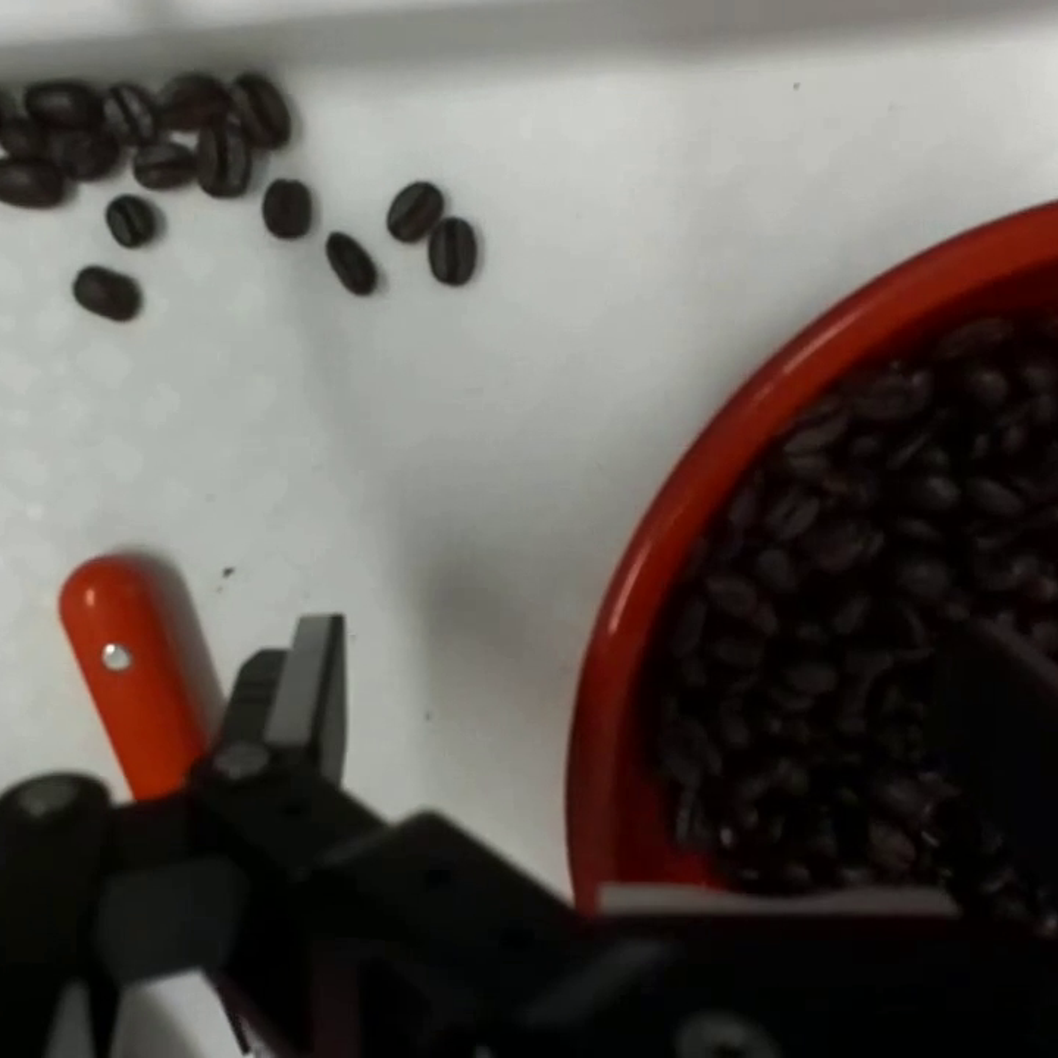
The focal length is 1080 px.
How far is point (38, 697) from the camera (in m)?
0.202
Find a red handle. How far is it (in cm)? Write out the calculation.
Pixel: (125, 656)
Endpoints: (90, 692), (177, 657)
Apparent span = sqrt((177 - 90)^2 + (692 - 657)^2) = 94 px
Actual span: about 1.6 cm
Distance = focal length * actual span / apparent span = 1080 * 1.6 / 94 = 18.4 cm
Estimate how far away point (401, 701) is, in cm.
20.4
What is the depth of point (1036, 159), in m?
0.184
